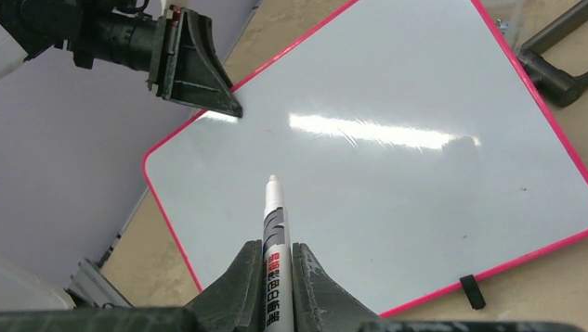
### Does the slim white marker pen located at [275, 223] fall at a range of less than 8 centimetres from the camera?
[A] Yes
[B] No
B

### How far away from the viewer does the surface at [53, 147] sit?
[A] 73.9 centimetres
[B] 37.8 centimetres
A

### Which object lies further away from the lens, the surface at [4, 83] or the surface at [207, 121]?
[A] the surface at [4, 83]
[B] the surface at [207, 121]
A

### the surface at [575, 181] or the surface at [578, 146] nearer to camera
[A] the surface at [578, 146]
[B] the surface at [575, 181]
B

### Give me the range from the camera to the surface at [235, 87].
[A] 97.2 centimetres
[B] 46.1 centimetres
B

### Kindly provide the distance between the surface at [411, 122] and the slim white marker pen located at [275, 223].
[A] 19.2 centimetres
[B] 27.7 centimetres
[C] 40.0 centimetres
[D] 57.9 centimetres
B

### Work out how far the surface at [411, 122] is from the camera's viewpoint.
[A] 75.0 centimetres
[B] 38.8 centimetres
B

